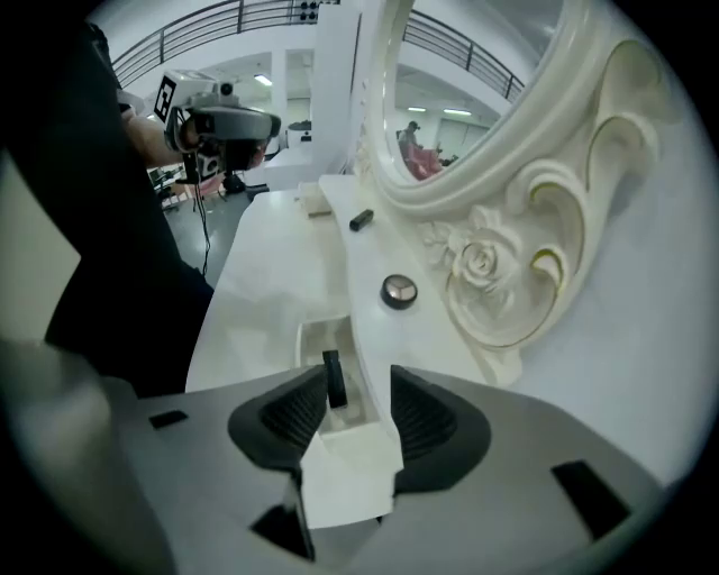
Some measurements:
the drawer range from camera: 23cm.
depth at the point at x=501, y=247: 13cm.
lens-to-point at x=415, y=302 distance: 22cm.
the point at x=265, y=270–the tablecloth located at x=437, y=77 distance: Not in view.
